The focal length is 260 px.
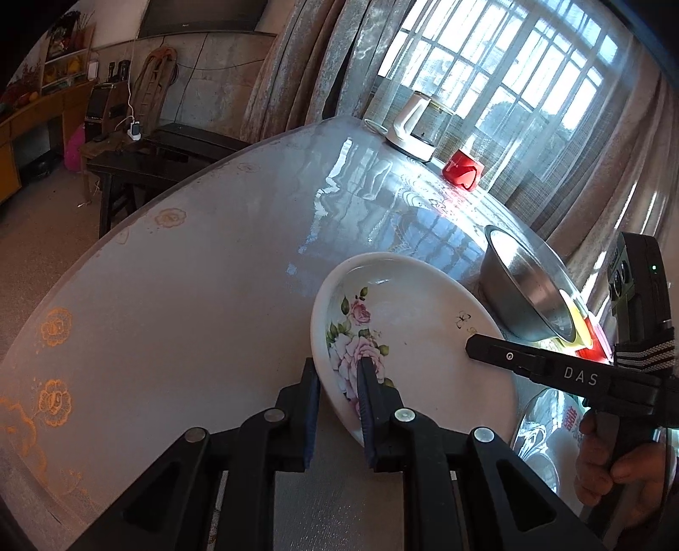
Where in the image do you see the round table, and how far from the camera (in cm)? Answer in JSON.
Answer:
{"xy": [178, 297], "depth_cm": 13.3}

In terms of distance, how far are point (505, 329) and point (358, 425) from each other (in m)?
0.225

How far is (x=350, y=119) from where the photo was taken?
639 mm

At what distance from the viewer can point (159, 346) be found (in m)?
0.111

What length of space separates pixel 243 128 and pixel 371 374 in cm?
131.8

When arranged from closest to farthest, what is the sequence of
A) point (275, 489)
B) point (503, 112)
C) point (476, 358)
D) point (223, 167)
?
point (275, 489)
point (476, 358)
point (223, 167)
point (503, 112)

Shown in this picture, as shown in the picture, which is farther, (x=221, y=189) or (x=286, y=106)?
(x=286, y=106)

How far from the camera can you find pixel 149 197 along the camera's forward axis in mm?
998

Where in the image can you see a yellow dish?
(583, 329)

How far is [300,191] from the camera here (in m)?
0.254

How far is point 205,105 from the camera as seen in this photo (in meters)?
0.984

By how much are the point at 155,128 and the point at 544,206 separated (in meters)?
2.091

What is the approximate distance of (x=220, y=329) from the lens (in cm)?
13.2

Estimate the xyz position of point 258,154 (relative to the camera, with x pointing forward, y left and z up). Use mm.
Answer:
(283, 99, 179)

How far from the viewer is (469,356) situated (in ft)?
0.565

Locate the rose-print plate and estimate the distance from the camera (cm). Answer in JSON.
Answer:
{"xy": [407, 335], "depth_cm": 17.4}

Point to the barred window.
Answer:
[500, 81]

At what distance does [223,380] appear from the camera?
4.56 inches

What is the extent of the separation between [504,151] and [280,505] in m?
1.256

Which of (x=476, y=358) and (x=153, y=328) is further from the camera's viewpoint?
(x=476, y=358)

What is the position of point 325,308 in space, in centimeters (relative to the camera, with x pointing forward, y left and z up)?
(13.1, 0.6, -0.6)
